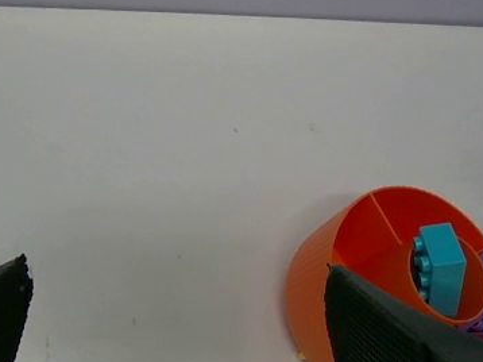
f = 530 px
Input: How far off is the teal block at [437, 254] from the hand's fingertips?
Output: Measured from the fingertips, the teal block at [437, 254] is 22 cm away.
